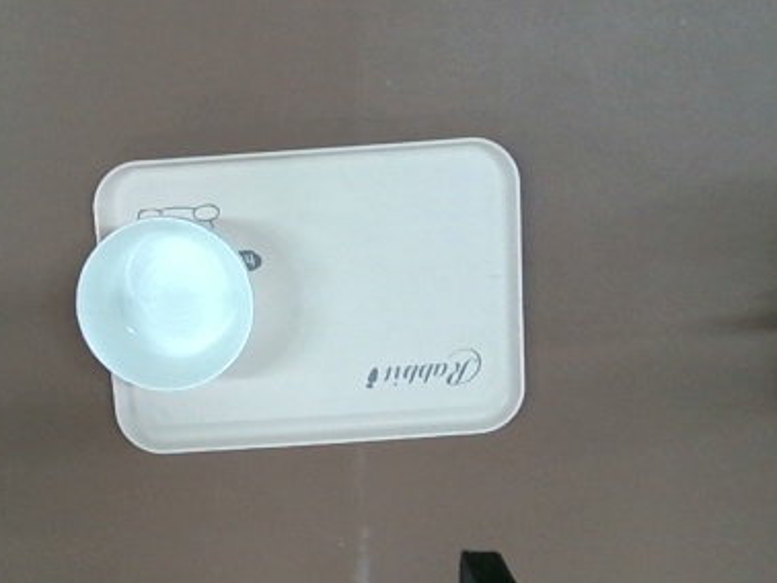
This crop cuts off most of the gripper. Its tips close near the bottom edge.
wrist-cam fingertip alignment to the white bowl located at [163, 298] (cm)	left by 7.3 / up by 0.4
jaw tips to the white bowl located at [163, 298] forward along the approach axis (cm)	41.1
